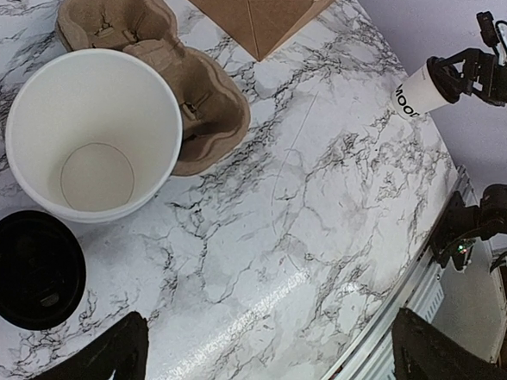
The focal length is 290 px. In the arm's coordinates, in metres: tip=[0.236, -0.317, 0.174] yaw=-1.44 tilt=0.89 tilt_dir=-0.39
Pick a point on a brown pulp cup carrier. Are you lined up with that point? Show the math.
Brown pulp cup carrier: pixel (116, 14)
Going straight down, the gripper lands at: (170, 293)
Offset right in the picture ≈ -0.094 m
Offset up in the picture ≈ 0.259 m
Picture right, in the arm's axes = (cos(yaw), sin(yaw)) = (cos(-1.44), sin(-1.44)) = (0.130, -0.991)
Picture up, in the arm's axes = (-sin(yaw), cos(yaw)) = (0.991, 0.130)
Move = offset right * picture right + offset up * picture up = -0.094 * (0.130, -0.991) + 0.259 * (0.991, 0.130) = (0.244, 0.127) m
Target = tip + move = (0.236, -0.317) + (0.244, 0.127) = (0.480, -0.190) m
Distance to move = sqrt(0.244^2 + 0.127^2) = 0.275 m
Lined up (within 0.02 m)? 0.275 >= 0.02, so no
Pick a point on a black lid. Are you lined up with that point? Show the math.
Black lid: pixel (34, 255)
Going straight down, the gripper lands at: (170, 293)
Offset right in the picture ≈ -0.119 m
Offset up in the picture ≈ 0.022 m
Picture right, in the arm's axes = (cos(yaw), sin(yaw)) = (cos(-1.44), sin(-1.44)) = (0.130, -0.991)
Picture up, in the arm's axes = (-sin(yaw), cos(yaw)) = (0.991, 0.130)
Move = offset right * picture right + offset up * picture up = -0.119 * (0.130, -0.991) + 0.022 * (0.991, 0.130) = (0.006, 0.121) m
Target = tip + move = (0.236, -0.317) + (0.006, 0.121) = (0.242, -0.196) m
Distance to move = sqrt(0.006^2 + 0.121^2) = 0.121 m
Lined up (within 0.02 m)? 0.121 >= 0.02, so no
